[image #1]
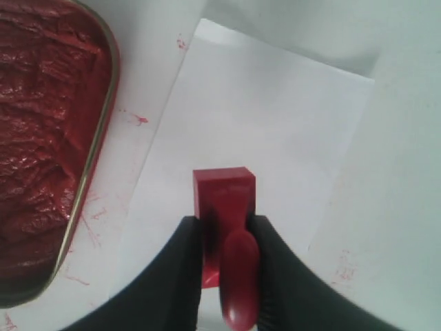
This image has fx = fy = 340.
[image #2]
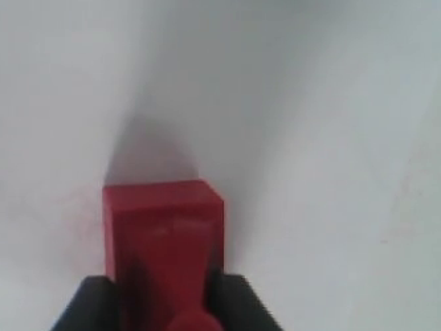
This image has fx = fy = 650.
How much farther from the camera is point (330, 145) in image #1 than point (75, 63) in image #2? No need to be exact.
6 cm
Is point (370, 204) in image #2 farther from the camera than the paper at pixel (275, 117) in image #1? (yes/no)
No
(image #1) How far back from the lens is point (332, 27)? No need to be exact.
About 17 cm
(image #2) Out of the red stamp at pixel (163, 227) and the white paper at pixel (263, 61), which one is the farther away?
The white paper
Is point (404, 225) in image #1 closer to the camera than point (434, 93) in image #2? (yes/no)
No
